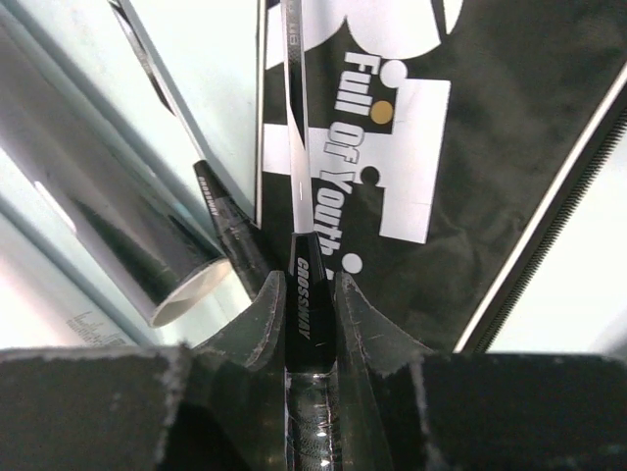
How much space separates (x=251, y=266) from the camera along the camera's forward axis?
233mm

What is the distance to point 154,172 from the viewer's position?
0.277 metres

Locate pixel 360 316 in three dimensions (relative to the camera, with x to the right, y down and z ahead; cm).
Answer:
(1.1, 2.0, 9.8)

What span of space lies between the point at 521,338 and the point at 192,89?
0.248m

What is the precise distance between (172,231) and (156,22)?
138mm

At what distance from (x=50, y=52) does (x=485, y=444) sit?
1.235 feet

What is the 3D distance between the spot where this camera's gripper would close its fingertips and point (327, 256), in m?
0.084

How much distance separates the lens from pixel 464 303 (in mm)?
206

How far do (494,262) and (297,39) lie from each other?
0.465 feet

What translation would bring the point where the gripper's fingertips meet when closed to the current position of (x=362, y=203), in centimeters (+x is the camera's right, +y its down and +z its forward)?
(2.6, -3.6, 6.6)

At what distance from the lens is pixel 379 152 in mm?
205

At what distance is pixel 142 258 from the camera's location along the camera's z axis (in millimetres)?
233

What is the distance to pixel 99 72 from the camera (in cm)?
27.7

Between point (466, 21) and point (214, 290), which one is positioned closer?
point (466, 21)

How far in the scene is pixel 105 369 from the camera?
0.033m

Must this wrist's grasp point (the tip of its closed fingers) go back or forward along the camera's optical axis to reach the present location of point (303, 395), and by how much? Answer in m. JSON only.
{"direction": "back", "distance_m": 0.028}

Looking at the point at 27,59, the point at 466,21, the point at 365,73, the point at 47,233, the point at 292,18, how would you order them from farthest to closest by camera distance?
the point at 47,233 > the point at 27,59 > the point at 365,73 > the point at 466,21 > the point at 292,18

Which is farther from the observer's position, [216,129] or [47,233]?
[47,233]

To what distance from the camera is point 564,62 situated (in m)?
0.164

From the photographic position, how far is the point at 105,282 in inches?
13.21

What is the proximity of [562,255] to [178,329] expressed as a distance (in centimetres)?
27.3

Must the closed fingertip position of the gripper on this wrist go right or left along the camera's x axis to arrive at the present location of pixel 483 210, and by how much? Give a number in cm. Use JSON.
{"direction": "right", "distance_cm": 8.4}

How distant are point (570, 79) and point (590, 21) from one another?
0.075 ft

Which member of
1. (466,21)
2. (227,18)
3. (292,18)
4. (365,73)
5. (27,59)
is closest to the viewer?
(292,18)

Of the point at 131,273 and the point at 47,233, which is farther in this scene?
the point at 47,233

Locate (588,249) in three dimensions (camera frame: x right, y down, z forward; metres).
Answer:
(0.130, 0.005, 0.182)

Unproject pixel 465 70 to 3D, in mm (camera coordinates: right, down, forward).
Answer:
(70, -79, 180)
